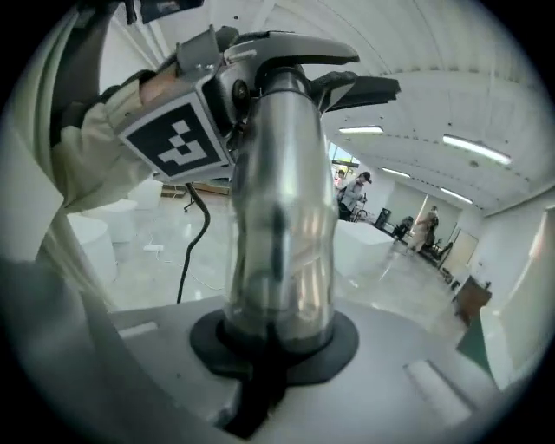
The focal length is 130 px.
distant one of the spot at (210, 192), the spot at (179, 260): The spot at (210, 192).
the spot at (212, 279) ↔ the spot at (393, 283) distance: 2.63 metres.
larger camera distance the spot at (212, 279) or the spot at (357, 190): The spot at (357, 190).
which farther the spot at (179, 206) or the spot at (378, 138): The spot at (378, 138).
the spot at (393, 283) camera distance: 1.64 metres.
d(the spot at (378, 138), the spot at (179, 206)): 5.19 metres.
